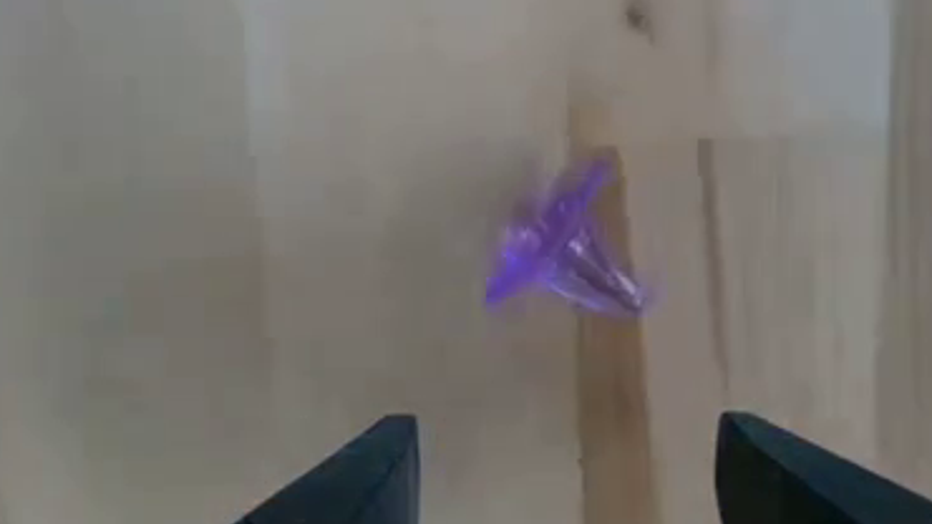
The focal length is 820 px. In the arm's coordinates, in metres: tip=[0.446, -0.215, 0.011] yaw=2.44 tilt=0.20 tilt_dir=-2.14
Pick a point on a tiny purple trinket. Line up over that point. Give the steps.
Tiny purple trinket: at (550, 253)
Spot straight below the gripper: (575, 418)
Gap right in the image: about -0.005 m
Gap up in the image: about 0.025 m
Image right, in the arm's axes = (cos(yaw), sin(yaw)) = (cos(2.44), sin(2.44)) = (-0.764, 0.645)
Image up, in the arm's axes = (-sin(yaw), cos(yaw)) = (-0.645, -0.764)
Move = gap right * image right + gap up * image up = -0.005 * (-0.764, 0.645) + 0.025 * (-0.645, -0.764) = (-0.012, -0.022) m
Target = tip + move = (0.446, -0.215) + (-0.012, -0.022) = (0.434, -0.237) m
Length of the move = sqrt((-0.012)^2 + (-0.022)^2) = 0.025 m
Lined up before the move (within 0.02 m)? 0.025 >= 0.02, so no
